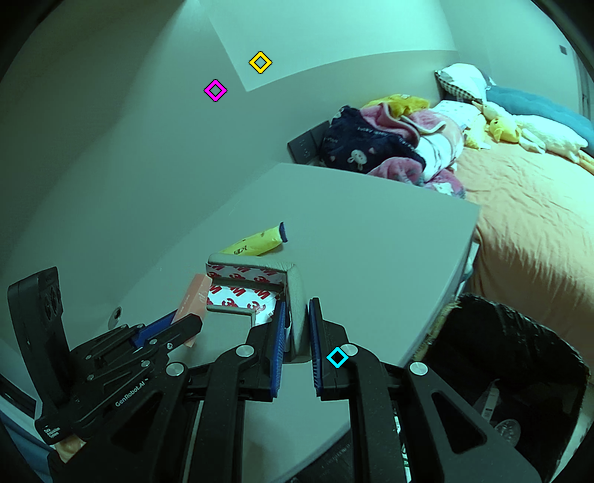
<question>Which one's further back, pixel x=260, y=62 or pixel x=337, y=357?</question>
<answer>pixel x=260, y=62</answer>
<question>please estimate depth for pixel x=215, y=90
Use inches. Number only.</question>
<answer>15.9</answer>
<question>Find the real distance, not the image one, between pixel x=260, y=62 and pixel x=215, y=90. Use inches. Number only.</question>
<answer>5.8</answer>
